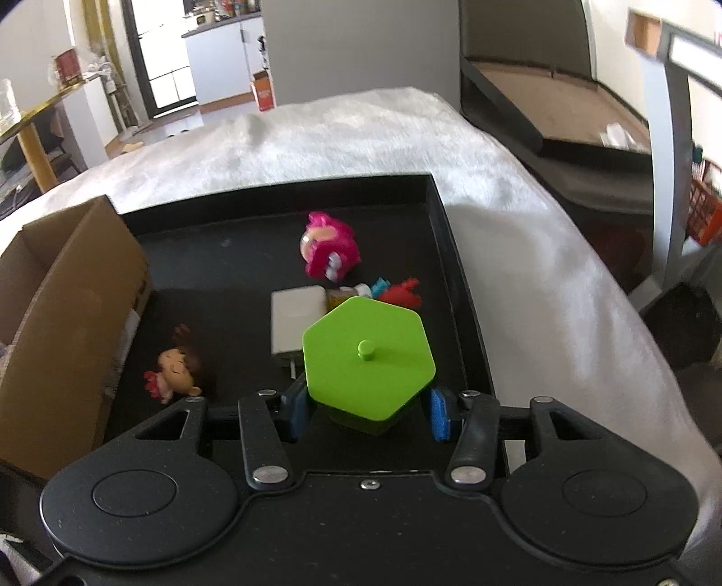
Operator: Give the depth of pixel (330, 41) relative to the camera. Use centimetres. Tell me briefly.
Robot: The camera is separated from pixel (330, 41) by 113.4 centimetres.
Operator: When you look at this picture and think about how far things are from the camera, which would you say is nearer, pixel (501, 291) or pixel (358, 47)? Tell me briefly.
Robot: Pixel (501, 291) and pixel (358, 47) differ in depth, and the closer of them is pixel (501, 291).
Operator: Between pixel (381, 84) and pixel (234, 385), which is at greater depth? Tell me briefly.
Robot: For pixel (381, 84) versus pixel (234, 385), the deeper object is pixel (381, 84).
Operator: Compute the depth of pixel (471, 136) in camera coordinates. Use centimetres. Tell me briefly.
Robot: Pixel (471, 136) is at a depth of 39.1 centimetres.
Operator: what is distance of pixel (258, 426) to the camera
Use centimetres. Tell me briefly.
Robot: The distance from the camera to pixel (258, 426) is 7.5 centimetres.
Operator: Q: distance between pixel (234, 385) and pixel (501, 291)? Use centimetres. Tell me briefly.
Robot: A string stretched from pixel (234, 385) to pixel (501, 291) would measure 18.7 centimetres.
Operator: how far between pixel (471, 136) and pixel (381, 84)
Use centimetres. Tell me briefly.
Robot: The segment joining pixel (471, 136) and pixel (381, 84) has a length of 120.8 centimetres.
